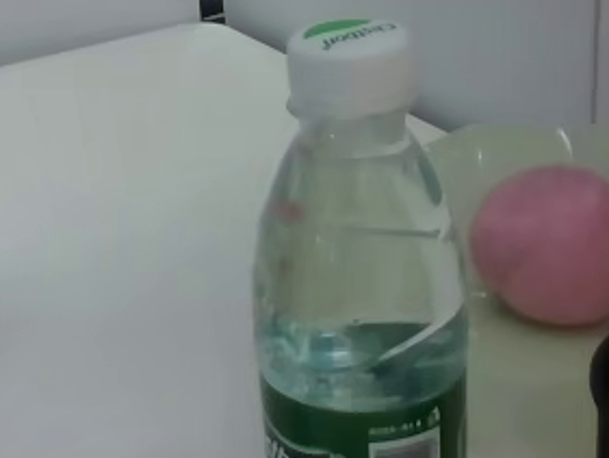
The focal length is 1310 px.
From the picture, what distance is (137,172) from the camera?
2.357ft

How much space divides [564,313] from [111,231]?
0.778 ft

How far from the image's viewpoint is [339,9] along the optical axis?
828 millimetres

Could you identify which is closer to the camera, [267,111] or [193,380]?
[193,380]

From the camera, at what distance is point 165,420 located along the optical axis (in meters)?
0.504

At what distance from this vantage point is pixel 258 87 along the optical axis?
2.722 ft

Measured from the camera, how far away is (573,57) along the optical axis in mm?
648

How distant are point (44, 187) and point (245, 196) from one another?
114 mm

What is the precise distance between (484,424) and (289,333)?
15.5 cm

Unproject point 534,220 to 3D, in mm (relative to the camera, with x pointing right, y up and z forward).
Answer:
(89, 4, 521)

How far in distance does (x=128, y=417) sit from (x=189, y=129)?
0.971ft

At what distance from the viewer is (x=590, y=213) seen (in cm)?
51.7

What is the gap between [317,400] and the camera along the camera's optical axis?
1.178 feet

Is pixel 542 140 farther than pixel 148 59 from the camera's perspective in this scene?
No

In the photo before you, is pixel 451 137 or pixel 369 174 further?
pixel 451 137

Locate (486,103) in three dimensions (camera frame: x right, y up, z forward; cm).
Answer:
(9.8, 6.8, 72.1)

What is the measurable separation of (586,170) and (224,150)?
0.252m

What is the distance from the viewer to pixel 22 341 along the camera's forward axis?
56.0 cm

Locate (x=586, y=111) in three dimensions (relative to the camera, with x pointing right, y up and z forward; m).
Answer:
(0.135, 0.057, 0.650)

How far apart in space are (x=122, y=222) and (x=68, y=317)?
3.83 inches

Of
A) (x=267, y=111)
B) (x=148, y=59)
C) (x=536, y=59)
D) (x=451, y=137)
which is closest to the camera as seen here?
(x=451, y=137)

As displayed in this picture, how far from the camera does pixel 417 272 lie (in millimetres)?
350

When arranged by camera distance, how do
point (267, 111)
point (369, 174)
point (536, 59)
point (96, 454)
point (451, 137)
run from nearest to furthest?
1. point (369, 174)
2. point (96, 454)
3. point (451, 137)
4. point (536, 59)
5. point (267, 111)
